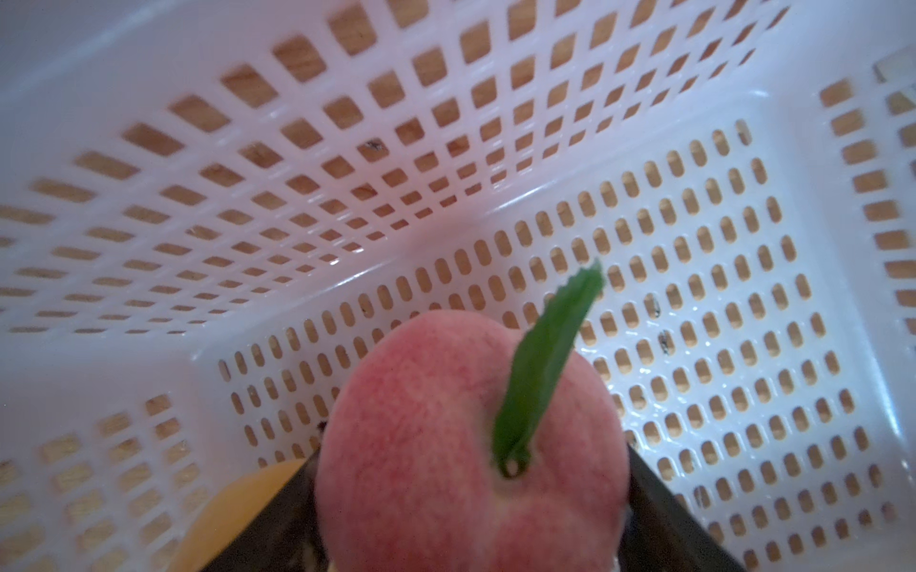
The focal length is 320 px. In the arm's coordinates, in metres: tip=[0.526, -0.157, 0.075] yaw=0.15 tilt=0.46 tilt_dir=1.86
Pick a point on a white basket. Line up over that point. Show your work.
White basket: at (516, 168)
Going straight down, the gripper lands at: (463, 458)
Error right in the picture: about 0.019 m
Error up in the picture: about 0.087 m
Picture right, in the arm's axes = (cos(yaw), sin(yaw)) = (cos(0.15), sin(0.15)) = (0.989, 0.149)
Picture up, in the arm's axes = (-sin(yaw), cos(yaw)) = (-0.149, 0.989)
Move = error right * picture right + error up * picture up = 0.019 * (0.989, 0.149) + 0.087 * (-0.149, 0.989) = (0.006, 0.089) m
Goal = tip + move = (0.526, -0.157) + (0.006, 0.089) = (0.532, -0.068) m
Distance to move = sqrt(0.006^2 + 0.089^2) = 0.089 m
Lined up to begin with (within 0.02 m)? 0.089 >= 0.02, so no
